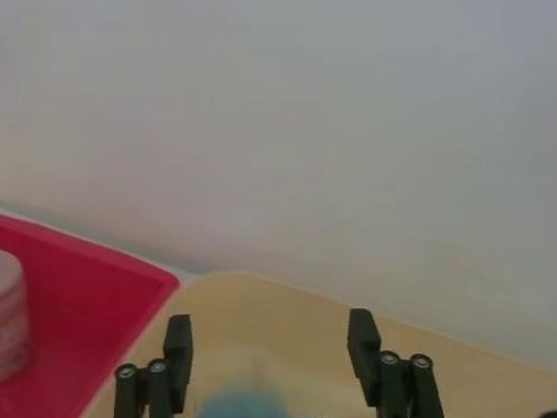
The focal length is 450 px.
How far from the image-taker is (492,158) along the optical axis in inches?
12.45

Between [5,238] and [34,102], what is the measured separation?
0.136 metres

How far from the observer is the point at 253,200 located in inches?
15.00

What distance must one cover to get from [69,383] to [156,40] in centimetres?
25.8

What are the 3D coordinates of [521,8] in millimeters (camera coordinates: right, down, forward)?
(140, -116, 270)

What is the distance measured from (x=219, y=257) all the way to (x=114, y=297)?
0.119 m

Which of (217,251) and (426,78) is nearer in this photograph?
(426,78)

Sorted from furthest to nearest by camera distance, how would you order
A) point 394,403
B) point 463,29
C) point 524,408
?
point 524,408 → point 463,29 → point 394,403

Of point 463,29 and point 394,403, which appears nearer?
point 394,403

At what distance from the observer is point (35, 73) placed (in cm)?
37.3

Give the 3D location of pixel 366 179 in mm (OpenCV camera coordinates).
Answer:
(67, -23, 347)

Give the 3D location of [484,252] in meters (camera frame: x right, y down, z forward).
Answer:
(0.159, 0.034, 0.351)

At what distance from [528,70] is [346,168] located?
0.430 feet

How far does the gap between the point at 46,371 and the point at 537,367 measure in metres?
0.336

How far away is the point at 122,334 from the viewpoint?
0.335 meters

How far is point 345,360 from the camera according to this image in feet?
1.090

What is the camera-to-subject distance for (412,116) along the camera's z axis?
12.44 inches

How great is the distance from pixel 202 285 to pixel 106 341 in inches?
3.78

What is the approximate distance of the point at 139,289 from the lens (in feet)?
1.022

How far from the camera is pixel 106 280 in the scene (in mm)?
316

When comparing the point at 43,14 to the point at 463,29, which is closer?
the point at 463,29

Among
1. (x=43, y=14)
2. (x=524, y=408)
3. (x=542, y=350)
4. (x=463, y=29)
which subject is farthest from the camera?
(x=542, y=350)

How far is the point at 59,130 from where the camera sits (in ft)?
1.296
